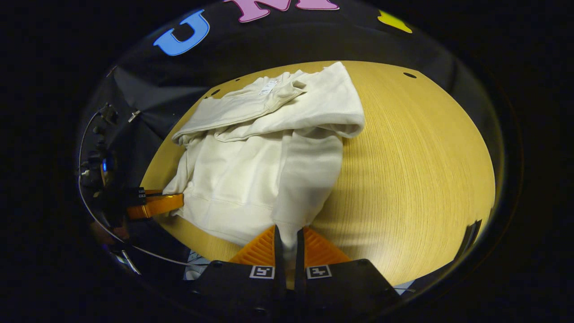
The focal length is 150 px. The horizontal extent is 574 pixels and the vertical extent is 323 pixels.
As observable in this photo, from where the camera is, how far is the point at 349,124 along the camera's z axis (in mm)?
161

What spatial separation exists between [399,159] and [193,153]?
0.371 m

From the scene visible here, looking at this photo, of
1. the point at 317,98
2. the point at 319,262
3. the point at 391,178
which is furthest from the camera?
the point at 317,98

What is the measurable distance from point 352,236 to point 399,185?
95 mm

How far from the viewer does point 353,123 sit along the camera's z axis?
151 millimetres

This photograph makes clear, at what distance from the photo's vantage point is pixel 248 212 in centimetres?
16.6

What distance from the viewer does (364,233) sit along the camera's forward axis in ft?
0.415

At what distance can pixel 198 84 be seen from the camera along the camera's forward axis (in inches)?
21.94

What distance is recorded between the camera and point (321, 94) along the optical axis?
228 millimetres

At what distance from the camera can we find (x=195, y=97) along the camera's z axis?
2.047ft

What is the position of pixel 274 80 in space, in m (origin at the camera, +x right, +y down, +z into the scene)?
(-0.045, -0.319, 0.399)

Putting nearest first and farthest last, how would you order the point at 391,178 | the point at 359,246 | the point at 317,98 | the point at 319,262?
1. the point at 319,262
2. the point at 359,246
3. the point at 391,178
4. the point at 317,98

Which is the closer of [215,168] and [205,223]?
[205,223]

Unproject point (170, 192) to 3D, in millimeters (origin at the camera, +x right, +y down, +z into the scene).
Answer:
(-223, 59, 200)

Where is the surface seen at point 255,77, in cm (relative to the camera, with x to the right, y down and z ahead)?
(-13.8, -42.3, 49.6)

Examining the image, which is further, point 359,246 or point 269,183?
point 269,183

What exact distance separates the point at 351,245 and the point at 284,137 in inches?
7.57

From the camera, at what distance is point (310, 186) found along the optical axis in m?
0.164

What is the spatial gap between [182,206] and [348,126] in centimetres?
30.4

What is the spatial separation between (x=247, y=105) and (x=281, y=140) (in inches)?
5.75

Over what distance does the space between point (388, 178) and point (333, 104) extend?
0.142 metres

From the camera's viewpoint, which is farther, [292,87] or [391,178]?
[292,87]

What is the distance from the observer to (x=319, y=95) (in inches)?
9.10
